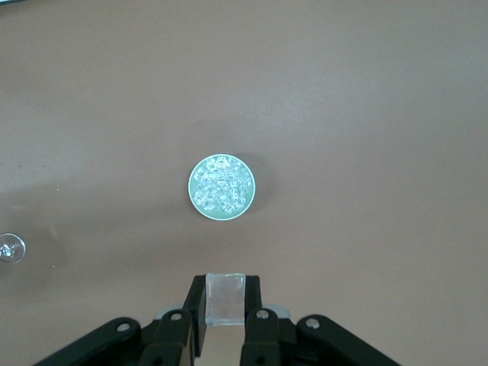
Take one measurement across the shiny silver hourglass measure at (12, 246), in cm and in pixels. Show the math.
Real span ≈ 6.6 cm
Edge pixels: (12, 233), (12, 262)
Span in the image = 262 - 233 = 29 px
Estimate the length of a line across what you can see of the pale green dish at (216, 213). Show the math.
Real span ≈ 13.4 cm
Edge pixels: (188, 187), (255, 187)
Span in the image = 255 - 188 = 67 px
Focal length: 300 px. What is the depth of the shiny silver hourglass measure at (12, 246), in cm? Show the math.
Distance from the camera = focal length × real span / span in the image = 300 × 6.6 / 29 = 68.3 cm
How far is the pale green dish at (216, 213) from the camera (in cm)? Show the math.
Distance from the camera = focal length × real span / span in the image = 300 × 13.4 / 67 = 60.0 cm
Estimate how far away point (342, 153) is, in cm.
63.6
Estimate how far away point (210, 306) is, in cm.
14.9
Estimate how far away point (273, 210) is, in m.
0.65
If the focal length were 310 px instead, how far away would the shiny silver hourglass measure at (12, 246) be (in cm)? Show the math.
Distance from the camera = focal length × real span / span in the image = 310 × 6.6 / 29 = 70.6 cm
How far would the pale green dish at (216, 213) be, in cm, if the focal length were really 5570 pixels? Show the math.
Distance from the camera = focal length × real span / span in the image = 5570 × 13.4 / 67 = 1114.0 cm
